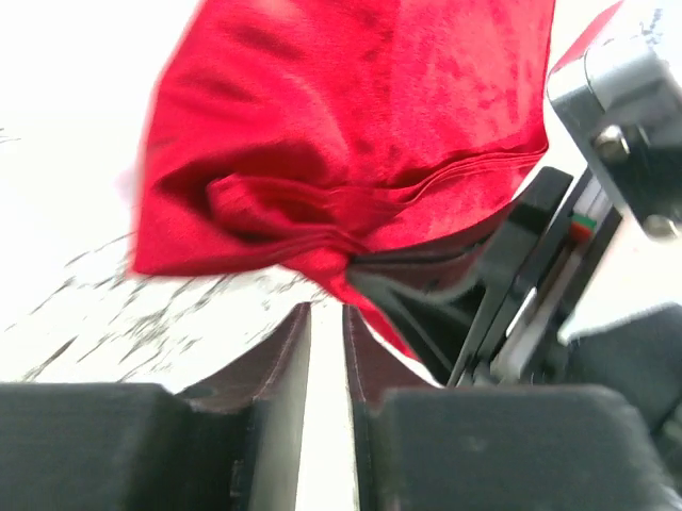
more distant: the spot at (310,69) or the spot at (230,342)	the spot at (230,342)
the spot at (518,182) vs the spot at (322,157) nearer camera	the spot at (322,157)
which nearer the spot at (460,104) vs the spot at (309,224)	the spot at (309,224)
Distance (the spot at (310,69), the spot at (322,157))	3.6 centimeters
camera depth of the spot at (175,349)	18.4 centimeters
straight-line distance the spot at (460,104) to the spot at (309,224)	13.5 centimeters
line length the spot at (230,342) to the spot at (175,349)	2.7 centimeters
